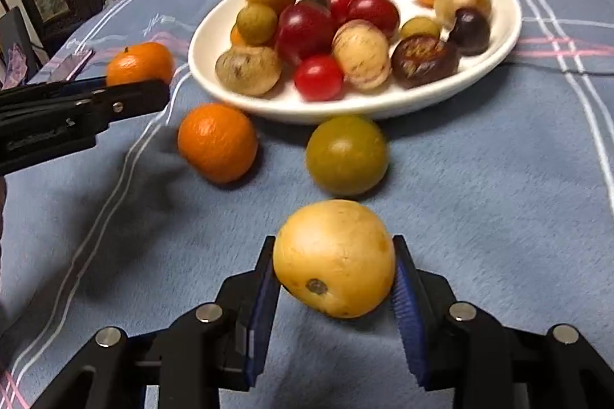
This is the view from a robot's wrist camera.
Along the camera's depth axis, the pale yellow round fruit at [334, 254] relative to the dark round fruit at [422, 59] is closer.
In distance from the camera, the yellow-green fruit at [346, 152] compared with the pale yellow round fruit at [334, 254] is farther.
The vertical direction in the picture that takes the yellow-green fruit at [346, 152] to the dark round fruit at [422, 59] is up.
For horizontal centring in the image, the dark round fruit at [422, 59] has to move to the left.
